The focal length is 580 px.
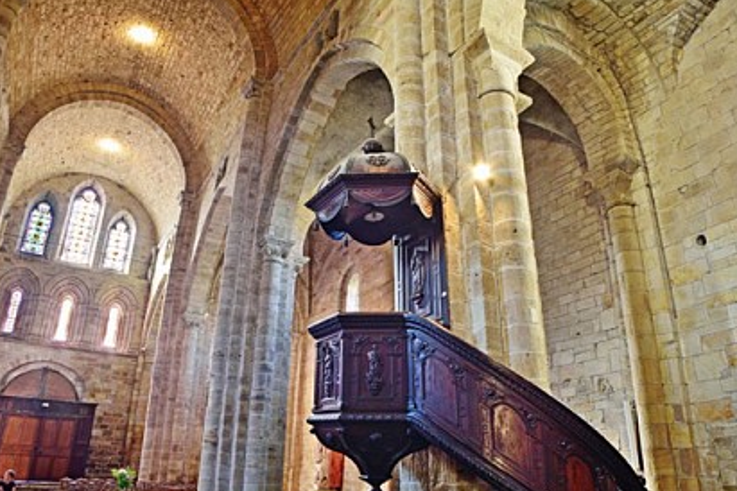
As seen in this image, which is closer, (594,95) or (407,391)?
(407,391)

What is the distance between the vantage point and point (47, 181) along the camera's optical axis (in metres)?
21.0

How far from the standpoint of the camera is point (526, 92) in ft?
34.2

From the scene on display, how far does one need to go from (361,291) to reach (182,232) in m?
5.12

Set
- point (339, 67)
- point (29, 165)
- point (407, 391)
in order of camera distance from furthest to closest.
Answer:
point (29, 165) > point (339, 67) > point (407, 391)

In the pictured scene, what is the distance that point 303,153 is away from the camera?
1070 cm

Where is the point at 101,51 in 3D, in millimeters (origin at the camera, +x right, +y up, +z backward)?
(-6540, 4783, -14254)

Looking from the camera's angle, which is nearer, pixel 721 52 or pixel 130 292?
pixel 721 52

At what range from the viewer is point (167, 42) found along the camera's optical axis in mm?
14011

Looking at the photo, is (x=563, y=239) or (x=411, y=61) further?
(x=563, y=239)

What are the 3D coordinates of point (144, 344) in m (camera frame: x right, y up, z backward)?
(-8.08, -3.59, -21.09)

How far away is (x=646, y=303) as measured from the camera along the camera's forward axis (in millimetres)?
8015

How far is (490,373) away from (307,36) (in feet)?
27.6

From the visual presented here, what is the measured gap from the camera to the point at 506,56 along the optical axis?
5.90 m

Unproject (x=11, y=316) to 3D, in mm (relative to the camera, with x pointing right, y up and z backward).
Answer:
(-11995, -2372, -19725)

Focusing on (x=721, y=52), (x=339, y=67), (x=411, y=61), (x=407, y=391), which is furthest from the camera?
(x=339, y=67)

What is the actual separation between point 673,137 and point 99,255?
778 inches

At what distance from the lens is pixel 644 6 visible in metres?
8.32

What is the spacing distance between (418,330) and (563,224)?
284 inches

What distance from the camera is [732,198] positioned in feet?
23.8

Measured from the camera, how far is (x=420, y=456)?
4763mm

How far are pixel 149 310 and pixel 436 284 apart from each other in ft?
59.6

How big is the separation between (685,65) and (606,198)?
2181mm
